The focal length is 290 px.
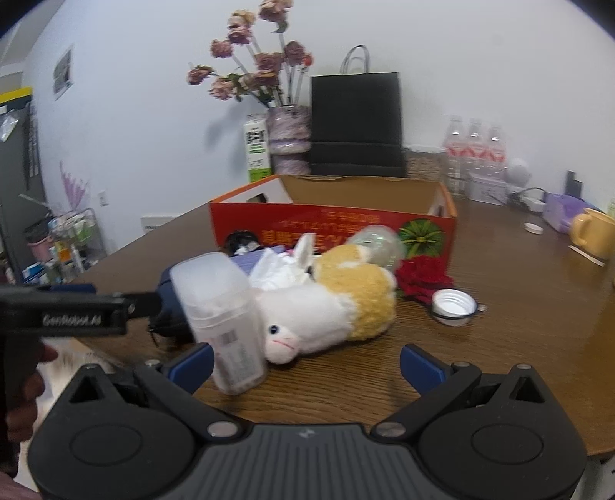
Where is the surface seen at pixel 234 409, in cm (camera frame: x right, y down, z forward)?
(-5.2, 9.3, 18.1)

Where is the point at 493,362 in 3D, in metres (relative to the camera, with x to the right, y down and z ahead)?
(0.156, 0.071, 0.197)

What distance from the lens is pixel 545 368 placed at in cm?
17.6

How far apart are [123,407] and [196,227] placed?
0.532 metres

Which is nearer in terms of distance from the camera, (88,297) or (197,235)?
(88,297)

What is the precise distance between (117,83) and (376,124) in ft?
4.464

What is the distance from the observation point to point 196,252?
42.4cm

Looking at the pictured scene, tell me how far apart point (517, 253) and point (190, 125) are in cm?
118.3

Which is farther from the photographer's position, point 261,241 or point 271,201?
point 271,201

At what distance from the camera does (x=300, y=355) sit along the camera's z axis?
0.745ft

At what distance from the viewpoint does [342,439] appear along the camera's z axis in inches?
2.08

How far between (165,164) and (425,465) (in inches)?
54.28

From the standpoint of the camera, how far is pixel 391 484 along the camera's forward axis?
0.039 meters

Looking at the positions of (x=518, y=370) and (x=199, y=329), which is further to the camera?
(x=199, y=329)

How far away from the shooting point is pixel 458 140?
66.7 cm

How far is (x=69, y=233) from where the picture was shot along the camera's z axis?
1.335 m

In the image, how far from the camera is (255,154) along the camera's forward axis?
0.850 meters

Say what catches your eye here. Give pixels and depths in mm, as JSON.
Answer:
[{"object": "red fabric flower", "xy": [421, 278], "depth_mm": 271}, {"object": "open red cardboard box", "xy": [330, 227], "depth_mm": 346}, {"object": "translucent plastic container", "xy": [218, 315], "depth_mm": 156}, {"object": "white lid", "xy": [454, 305], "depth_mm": 242}]
